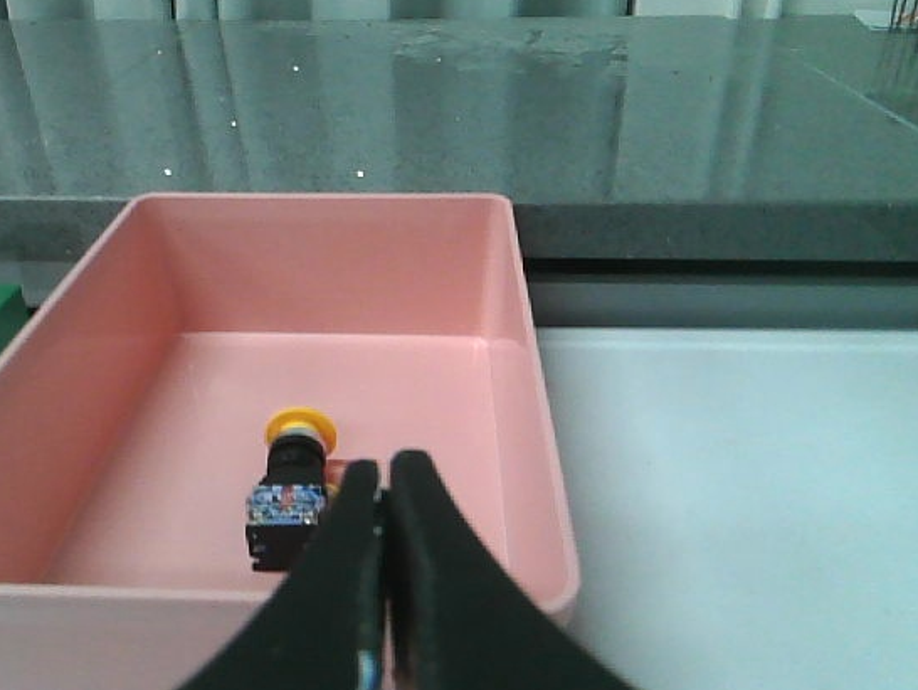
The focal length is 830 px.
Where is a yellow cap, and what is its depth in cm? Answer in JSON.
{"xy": [288, 419], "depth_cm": 43.3}
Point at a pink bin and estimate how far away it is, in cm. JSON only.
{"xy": [56, 562], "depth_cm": 39.1}
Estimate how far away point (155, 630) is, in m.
0.26
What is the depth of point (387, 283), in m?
0.55
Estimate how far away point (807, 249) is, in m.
0.54
